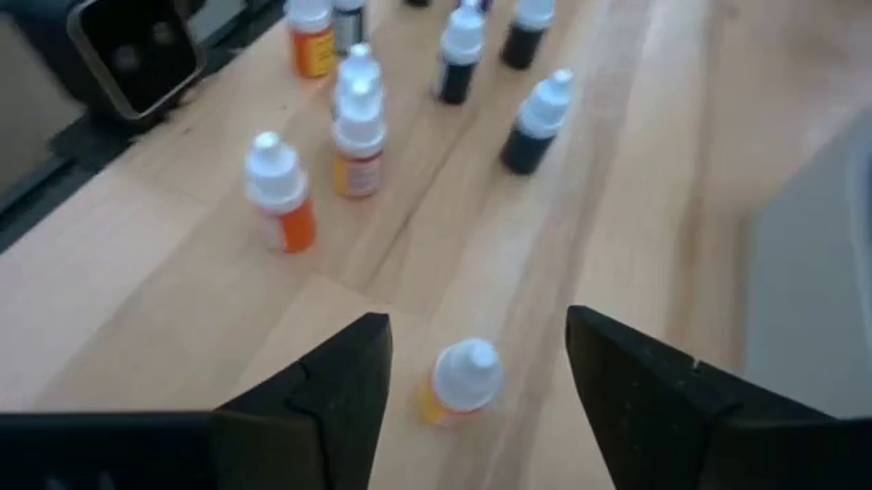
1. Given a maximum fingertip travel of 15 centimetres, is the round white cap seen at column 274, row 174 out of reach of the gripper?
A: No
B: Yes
A
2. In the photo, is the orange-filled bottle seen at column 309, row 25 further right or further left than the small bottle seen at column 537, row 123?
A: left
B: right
A
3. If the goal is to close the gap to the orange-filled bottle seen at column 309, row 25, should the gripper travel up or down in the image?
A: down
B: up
B
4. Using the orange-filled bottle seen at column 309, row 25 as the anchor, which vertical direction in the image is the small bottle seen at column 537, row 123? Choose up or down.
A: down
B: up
A
